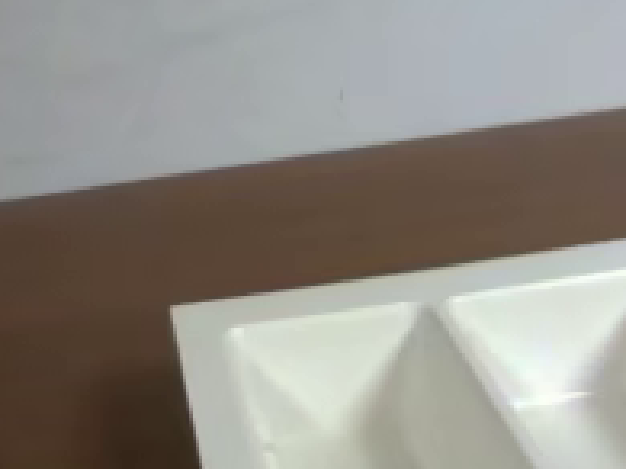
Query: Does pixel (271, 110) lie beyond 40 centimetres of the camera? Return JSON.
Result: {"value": true}
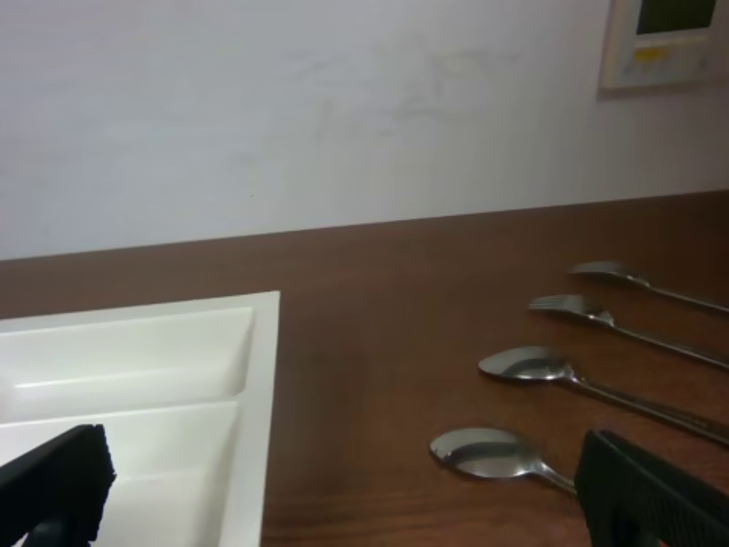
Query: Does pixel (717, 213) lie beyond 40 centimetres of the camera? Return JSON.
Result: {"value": true}
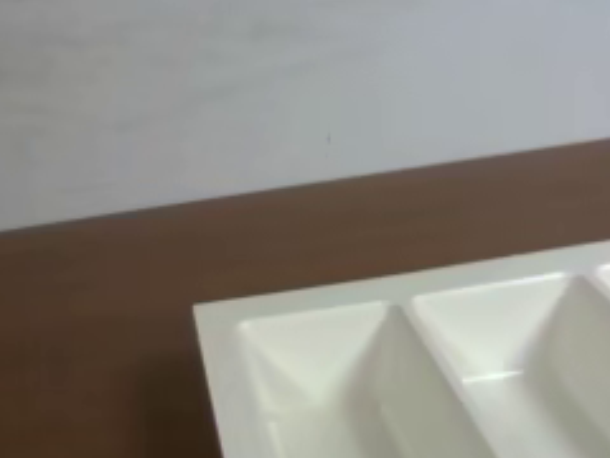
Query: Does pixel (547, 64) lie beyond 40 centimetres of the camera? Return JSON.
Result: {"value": true}
